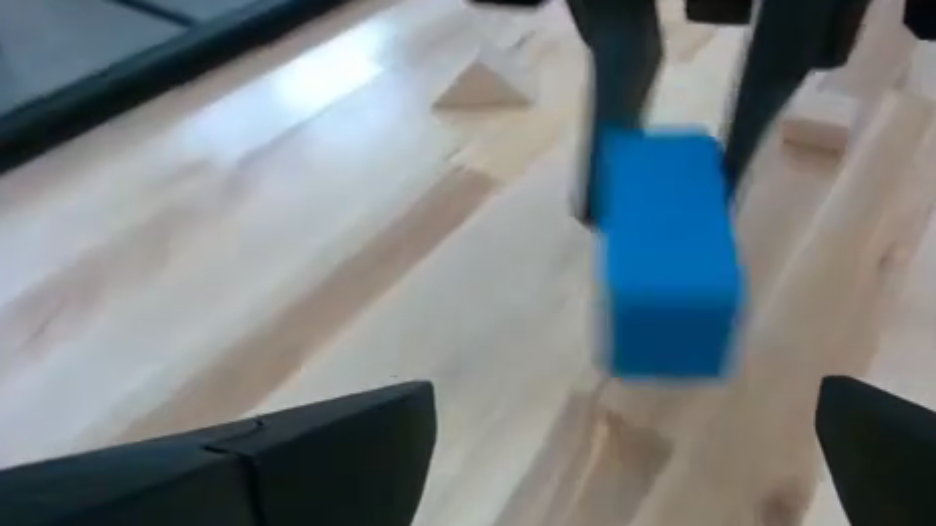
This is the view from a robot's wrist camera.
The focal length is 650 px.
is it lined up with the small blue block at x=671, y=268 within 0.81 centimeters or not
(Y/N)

N

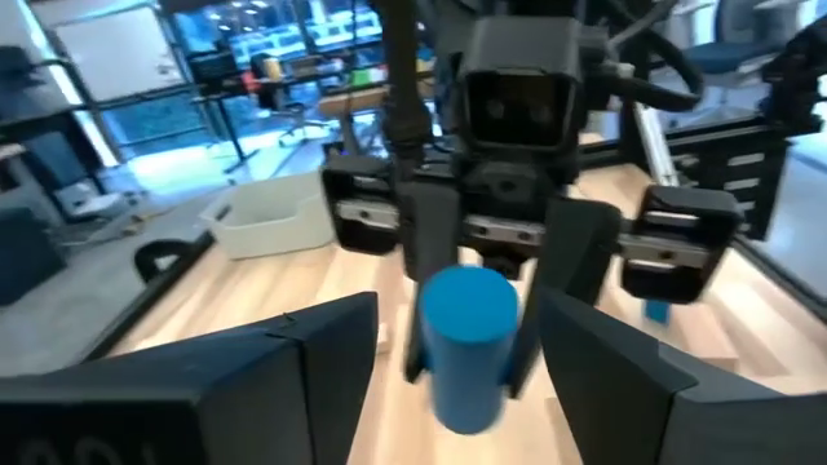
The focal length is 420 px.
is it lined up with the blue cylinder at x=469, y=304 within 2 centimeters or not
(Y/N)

Y

